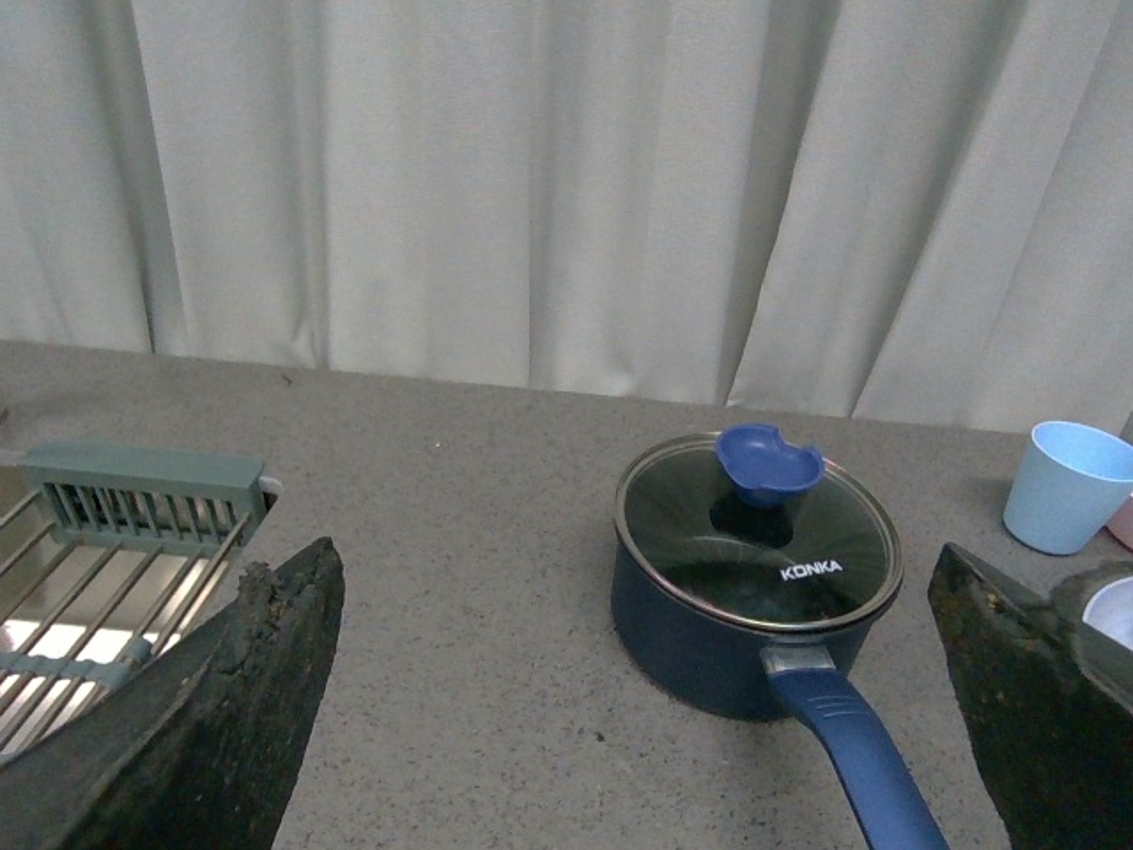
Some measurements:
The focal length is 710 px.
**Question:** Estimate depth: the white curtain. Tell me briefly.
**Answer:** 60.2 cm from the camera.

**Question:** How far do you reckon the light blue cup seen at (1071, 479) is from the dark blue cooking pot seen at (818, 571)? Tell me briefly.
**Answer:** About 25.7 cm.

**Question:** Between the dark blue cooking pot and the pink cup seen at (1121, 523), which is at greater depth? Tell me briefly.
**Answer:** The pink cup, I'd say.

